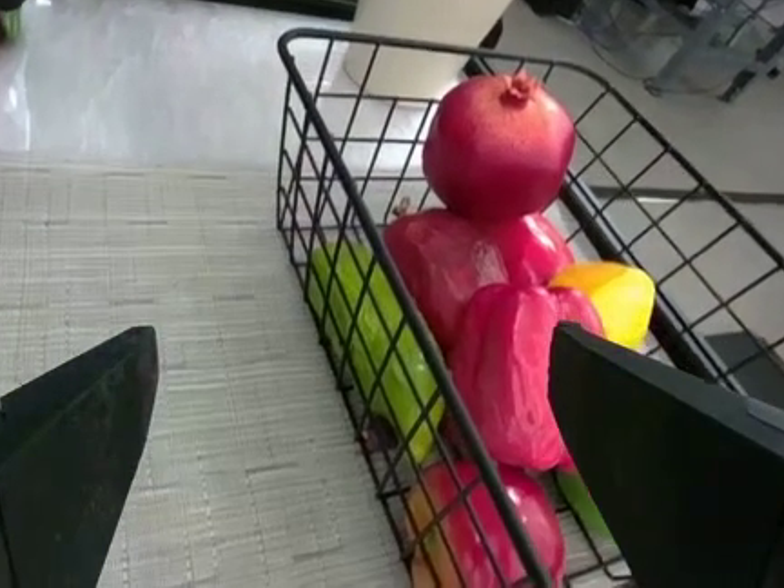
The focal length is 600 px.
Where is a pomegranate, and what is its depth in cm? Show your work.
Pixel: (499, 146)
Edges: (471, 221), (527, 75)
Size in the image = √((527 − 471)² + (221 − 75)²) = 156 px
Physical size ≈ 7.9 cm
Distance from the camera = focal length × physical size / size in the image = 600 × 7.9 / 156 = 30.4 cm
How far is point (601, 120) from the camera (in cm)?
252.3
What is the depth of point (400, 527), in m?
0.27
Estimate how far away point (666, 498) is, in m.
0.08
